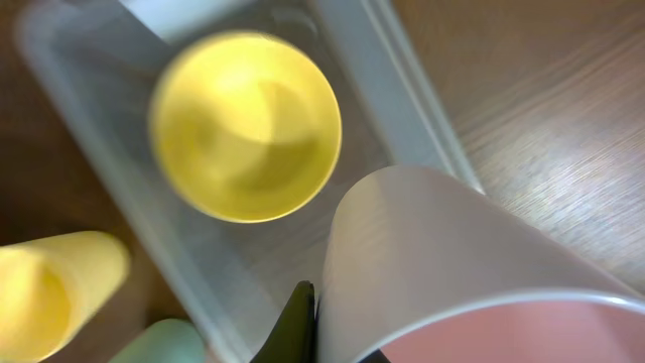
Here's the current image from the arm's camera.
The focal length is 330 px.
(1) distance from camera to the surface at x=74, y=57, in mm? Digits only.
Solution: 262
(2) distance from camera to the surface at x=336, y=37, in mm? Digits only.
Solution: 277
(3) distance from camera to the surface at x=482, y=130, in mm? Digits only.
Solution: 296
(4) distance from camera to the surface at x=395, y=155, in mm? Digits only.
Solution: 291
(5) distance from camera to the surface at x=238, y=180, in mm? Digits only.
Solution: 241
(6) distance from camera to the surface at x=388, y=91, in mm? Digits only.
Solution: 285
